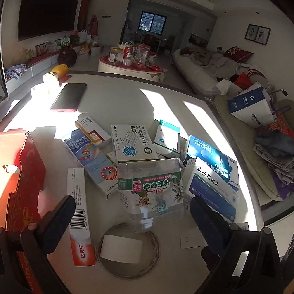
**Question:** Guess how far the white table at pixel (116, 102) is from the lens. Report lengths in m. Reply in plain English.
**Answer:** The white table at pixel (116, 102) appears at a camera distance of 0.390 m.

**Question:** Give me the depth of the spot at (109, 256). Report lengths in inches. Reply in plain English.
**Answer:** From where the picture was taken, the spot at (109, 256) is about 4.4 in away.

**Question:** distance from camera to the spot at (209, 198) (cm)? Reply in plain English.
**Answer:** The camera is separated from the spot at (209, 198) by 18.0 cm.

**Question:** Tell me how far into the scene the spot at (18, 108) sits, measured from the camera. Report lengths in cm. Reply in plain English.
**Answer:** The depth of the spot at (18, 108) is 26.9 cm.

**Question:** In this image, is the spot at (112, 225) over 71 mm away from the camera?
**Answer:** yes

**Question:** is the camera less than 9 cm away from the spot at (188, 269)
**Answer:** no

